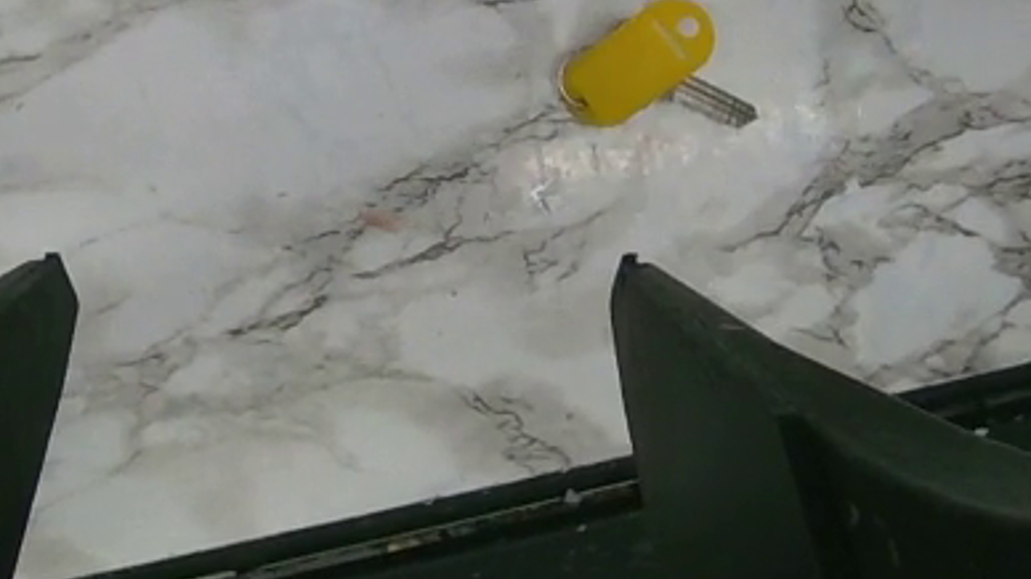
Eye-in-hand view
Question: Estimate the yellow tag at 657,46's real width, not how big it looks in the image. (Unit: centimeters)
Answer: 2.4 centimeters

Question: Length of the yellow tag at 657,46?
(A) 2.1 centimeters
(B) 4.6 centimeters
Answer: B

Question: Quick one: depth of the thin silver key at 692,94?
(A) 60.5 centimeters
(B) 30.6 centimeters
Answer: B

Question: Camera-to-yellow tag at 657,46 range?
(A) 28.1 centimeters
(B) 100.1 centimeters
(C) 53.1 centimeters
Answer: A

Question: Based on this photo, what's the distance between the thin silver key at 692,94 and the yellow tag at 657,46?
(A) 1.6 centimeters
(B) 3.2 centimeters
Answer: B

